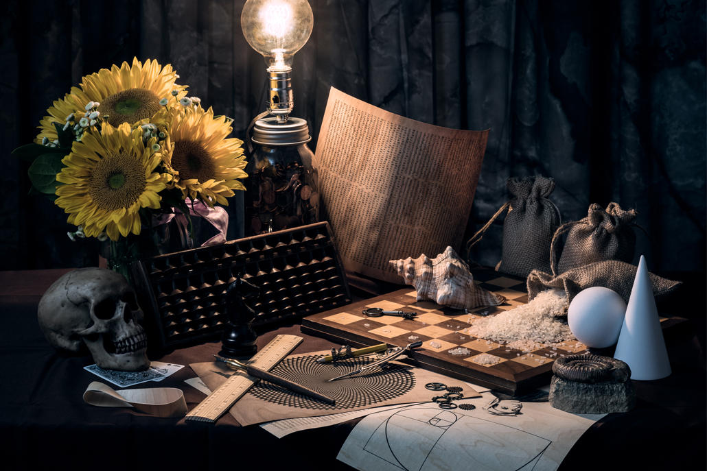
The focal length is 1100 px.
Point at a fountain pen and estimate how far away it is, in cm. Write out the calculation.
Pixel: (274, 379)
Endpoints: (213, 355), (332, 402)
Span in the image = √((332 − 213)² + (402 − 355)²) = 128 px
Physical span ≈ 17.4 cm
Distance = focal length × physical span ÷ span in the image = 1100 × 17.4 ÷ 128 = 149.5 cm
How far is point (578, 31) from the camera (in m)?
2.11
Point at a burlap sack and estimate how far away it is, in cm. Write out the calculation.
Pixel: (598, 277)
Endpoints: (527, 280), (681, 282)
Span in the image = √((681 − 527)² + (282 − 280)²) = 154 px
Physical span ≈ 23.8 cm
Distance = focal length × physical span ÷ span in the image = 1100 × 23.8 ÷ 154 = 170.0 cm
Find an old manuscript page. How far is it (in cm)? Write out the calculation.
Pixel: (393, 184)
Endpoints: (327, 105), (455, 249)
Span in the image = √((455 − 327)² + (249 − 105)²) = 193 px
Physical span ≈ 33.7 cm
Distance = focal length × physical span ÷ span in the image = 1100 × 33.7 ÷ 193 = 192.1 cm
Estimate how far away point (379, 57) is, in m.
2.20
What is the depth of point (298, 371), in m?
1.55
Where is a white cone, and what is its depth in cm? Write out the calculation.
Pixel: (643, 332)
Endpoints: (640, 256), (646, 380)
Span in the image = √((646 − 640)² + (380 − 256)²) = 124 px
Physical span ≈ 17.3 cm
Distance = focal length × physical span ÷ span in the image = 1100 × 17.3 ÷ 124 = 153.5 cm
